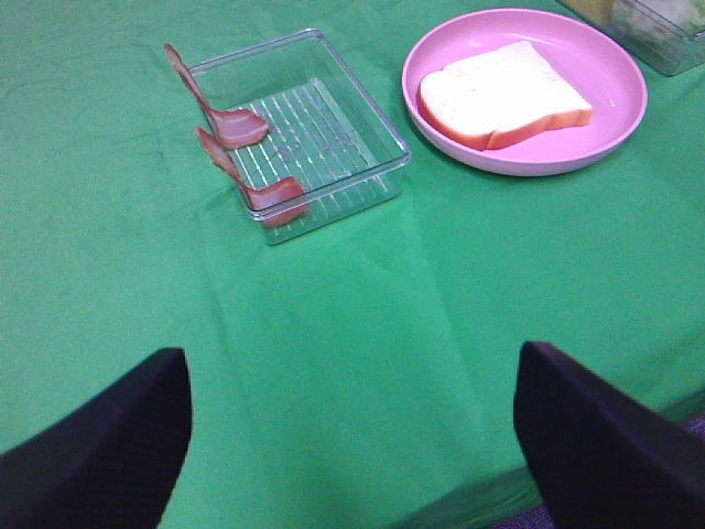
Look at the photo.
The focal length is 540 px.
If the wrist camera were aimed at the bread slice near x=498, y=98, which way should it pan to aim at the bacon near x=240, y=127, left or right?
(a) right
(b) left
(b) left
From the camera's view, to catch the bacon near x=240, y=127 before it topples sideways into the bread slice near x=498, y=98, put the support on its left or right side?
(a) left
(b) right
(b) right
